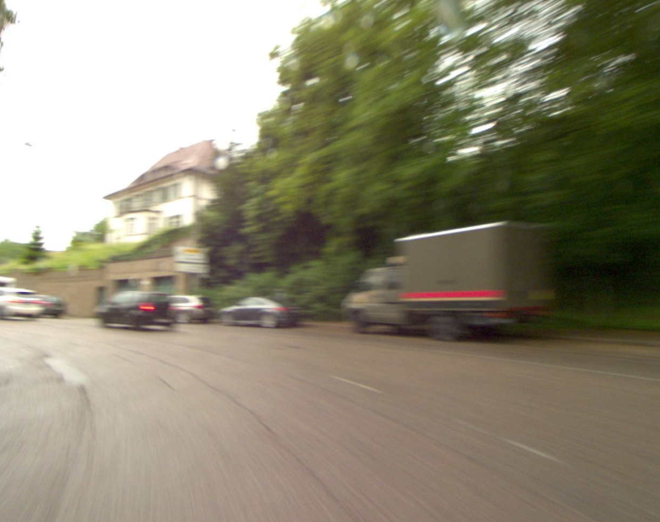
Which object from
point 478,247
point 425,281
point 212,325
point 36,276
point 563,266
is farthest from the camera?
point 36,276

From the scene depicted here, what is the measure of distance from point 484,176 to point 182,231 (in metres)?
27.2

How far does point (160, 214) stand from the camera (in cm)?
4624

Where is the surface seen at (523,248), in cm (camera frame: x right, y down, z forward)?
(473, -26, 1353)

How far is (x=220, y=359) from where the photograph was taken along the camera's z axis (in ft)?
36.2

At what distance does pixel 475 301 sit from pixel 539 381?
467 cm

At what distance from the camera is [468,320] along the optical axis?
1353cm

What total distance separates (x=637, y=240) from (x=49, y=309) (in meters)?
28.2

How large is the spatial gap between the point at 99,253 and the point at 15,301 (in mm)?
18353

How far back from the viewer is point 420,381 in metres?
8.69

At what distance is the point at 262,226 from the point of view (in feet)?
86.9

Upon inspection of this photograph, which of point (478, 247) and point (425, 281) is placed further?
point (425, 281)

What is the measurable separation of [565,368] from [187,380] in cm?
716

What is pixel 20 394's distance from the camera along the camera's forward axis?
7.42 metres

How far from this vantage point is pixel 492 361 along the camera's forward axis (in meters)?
11.1

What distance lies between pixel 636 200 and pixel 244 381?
1160cm

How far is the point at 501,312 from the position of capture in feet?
42.6

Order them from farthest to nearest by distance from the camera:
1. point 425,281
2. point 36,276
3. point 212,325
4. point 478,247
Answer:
point 36,276
point 212,325
point 425,281
point 478,247

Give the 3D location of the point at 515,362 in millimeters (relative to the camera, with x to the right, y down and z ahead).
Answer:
(3768, 2166, 11011)

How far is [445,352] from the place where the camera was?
12.8 m

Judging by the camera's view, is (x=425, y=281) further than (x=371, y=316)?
No

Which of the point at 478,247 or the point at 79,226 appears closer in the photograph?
the point at 478,247

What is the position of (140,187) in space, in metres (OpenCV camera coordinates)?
(-19.63, -7.60, 48.30)
